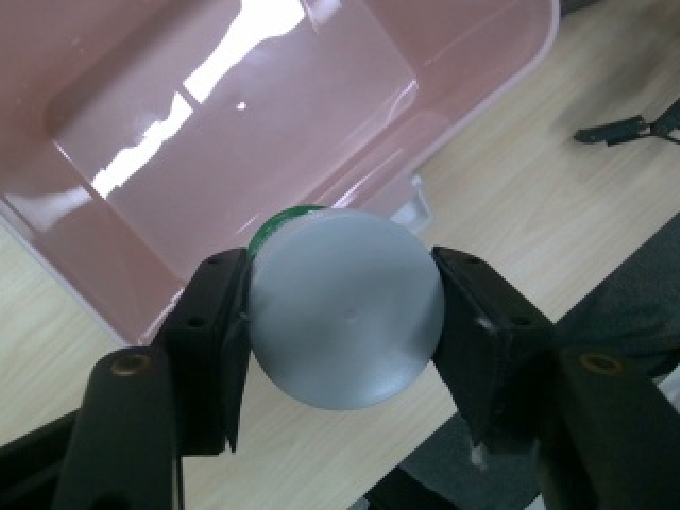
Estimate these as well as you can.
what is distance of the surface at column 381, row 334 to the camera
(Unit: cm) About 9.1 cm.
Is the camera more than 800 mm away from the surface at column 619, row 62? No
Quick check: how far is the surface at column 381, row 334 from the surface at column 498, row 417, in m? Around 0.025 m.
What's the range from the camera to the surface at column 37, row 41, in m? Around 0.211 m.
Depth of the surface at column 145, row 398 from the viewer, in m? About 0.059 m.
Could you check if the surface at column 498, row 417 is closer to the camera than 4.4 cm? No
